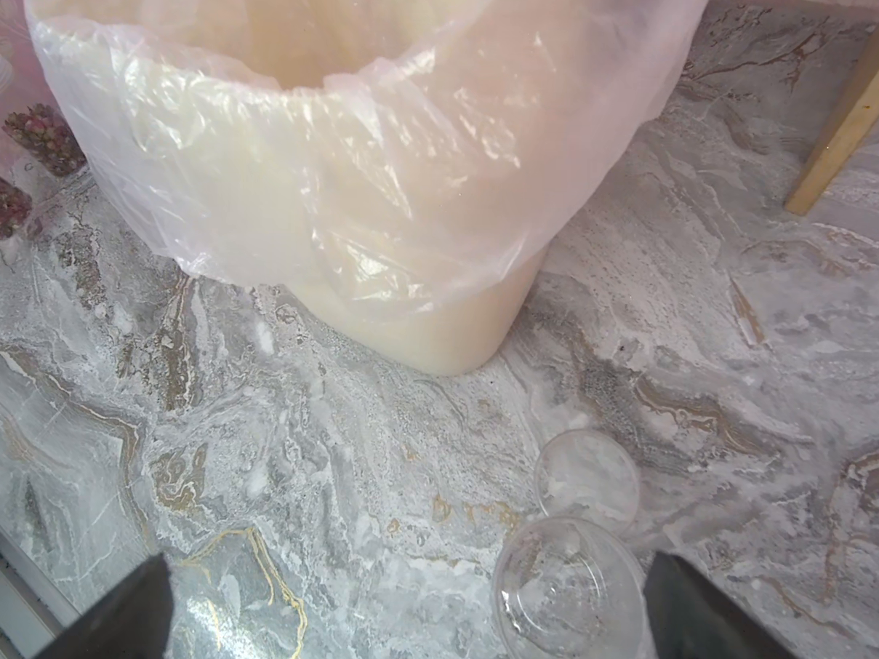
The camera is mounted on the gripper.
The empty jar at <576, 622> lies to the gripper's right.
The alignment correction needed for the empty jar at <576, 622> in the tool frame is 10.0 cm right and 19.8 cm down.
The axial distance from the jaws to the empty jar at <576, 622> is 12.1 cm.
